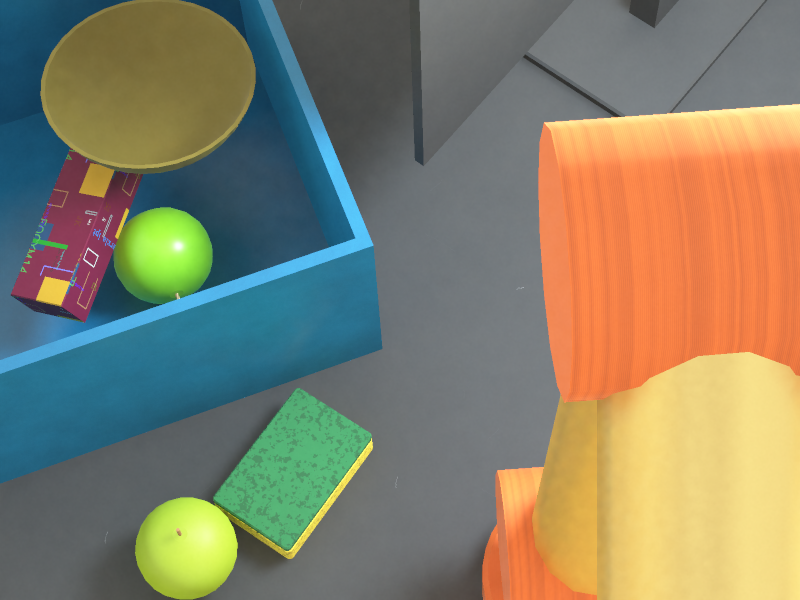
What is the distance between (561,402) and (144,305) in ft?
1.812

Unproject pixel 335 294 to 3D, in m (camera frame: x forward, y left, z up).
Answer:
(1.170, 0.044, 0.004)

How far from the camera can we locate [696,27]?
138.2 centimetres

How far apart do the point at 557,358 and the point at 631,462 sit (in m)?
0.052

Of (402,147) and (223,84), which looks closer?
(223,84)

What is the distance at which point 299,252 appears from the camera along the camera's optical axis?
4.307 feet

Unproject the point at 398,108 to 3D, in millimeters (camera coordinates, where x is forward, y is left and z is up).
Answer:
(1369, 1, 153)

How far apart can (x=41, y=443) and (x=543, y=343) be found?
37.3cm

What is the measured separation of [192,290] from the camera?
4.158 feet

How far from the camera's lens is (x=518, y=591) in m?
1.060

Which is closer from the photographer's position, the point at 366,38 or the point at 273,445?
the point at 273,445

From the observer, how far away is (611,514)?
2.057 feet

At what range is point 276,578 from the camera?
1.207 meters

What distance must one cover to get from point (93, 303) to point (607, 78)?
17.33 inches

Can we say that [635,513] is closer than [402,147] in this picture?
Yes

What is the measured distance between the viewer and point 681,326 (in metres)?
0.588

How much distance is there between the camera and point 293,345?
1217 mm
